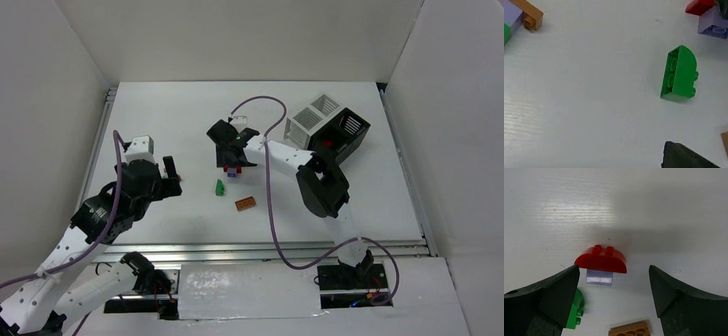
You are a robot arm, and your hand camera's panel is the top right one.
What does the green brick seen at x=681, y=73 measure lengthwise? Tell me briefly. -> My estimate is 4.9 centimeters.
